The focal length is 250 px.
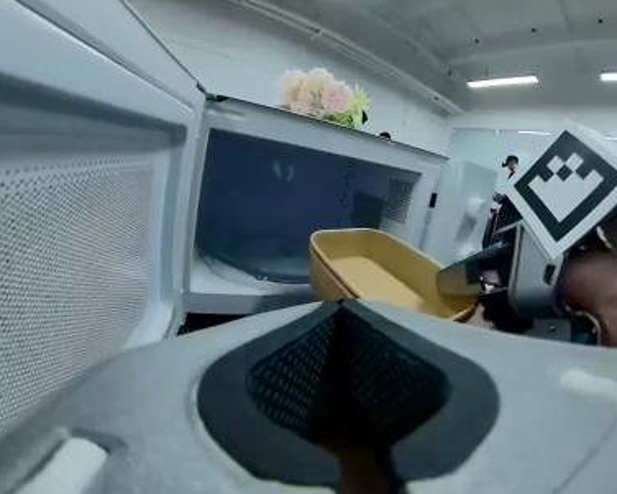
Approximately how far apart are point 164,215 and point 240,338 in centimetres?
15.4

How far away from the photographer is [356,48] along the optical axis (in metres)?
2.821

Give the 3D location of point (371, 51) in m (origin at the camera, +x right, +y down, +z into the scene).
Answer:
(0.916, -2.967, 2.928)

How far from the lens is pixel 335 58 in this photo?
3149mm

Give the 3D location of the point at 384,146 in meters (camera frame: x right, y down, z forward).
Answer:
(0.095, -0.124, 0.282)

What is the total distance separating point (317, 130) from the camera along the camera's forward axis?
9.80 inches

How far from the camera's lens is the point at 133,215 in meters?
0.149

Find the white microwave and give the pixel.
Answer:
[297, 205]

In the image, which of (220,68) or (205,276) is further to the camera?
(220,68)

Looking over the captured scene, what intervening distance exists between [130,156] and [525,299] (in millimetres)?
242

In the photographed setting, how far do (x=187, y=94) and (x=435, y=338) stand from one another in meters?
0.207

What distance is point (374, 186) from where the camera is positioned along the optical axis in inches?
17.17

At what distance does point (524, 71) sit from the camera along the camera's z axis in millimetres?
2740

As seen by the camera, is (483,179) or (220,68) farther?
(220,68)

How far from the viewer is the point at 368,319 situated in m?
0.097

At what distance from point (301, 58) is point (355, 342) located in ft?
13.182

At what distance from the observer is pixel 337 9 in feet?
8.070

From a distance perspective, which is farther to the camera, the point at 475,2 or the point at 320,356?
the point at 475,2
